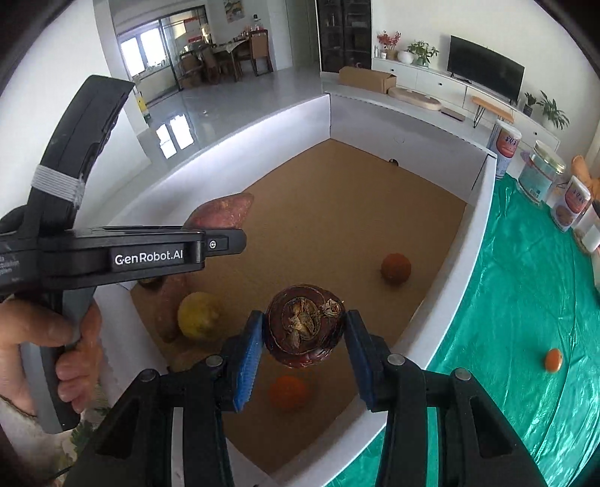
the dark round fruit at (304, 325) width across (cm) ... 3.8
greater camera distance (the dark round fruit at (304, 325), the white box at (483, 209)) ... white box
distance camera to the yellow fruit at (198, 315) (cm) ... 18.5
